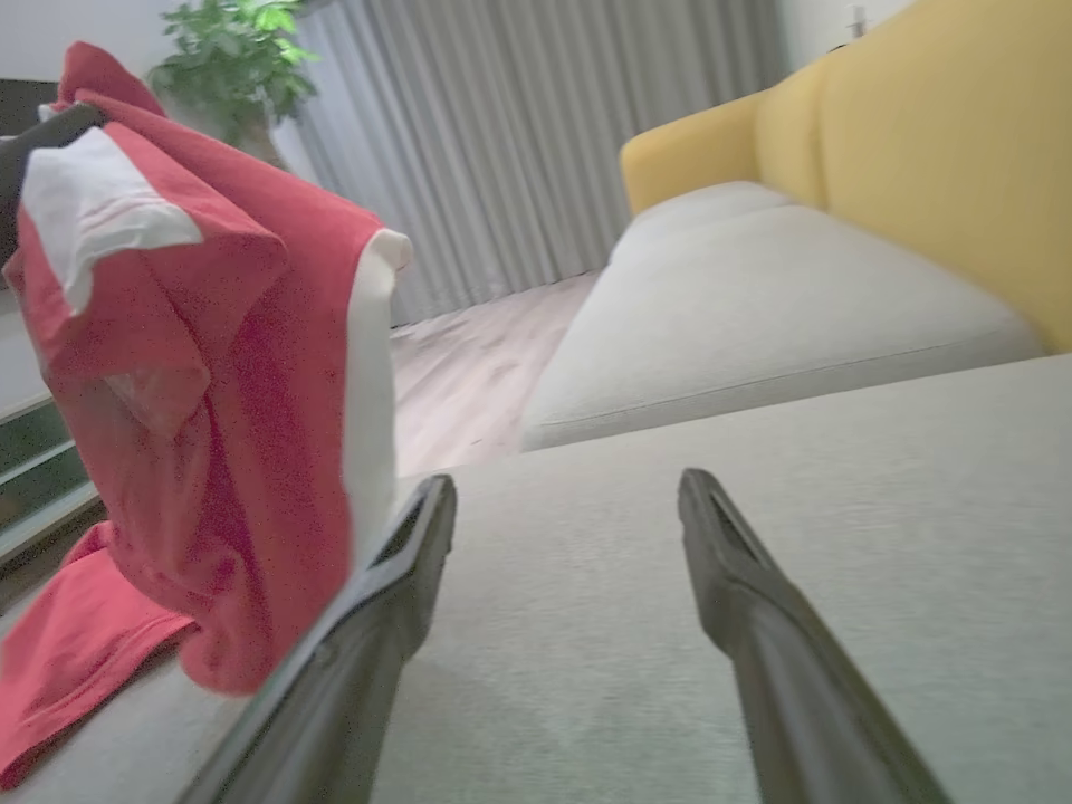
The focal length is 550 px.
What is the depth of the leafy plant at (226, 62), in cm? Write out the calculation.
Actual span ~ 72.4 cm
Edges: (174, 47), (315, 90)
Span in the image = sqrt((315 - 174)**2 + (90 - 47)**2) = 147 px
Distance = focal length * actual span / span in the image = 550 * 72.4 / 147 = 270.9 cm
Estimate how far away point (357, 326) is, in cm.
17.8
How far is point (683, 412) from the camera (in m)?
0.594
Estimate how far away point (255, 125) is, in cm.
298.5
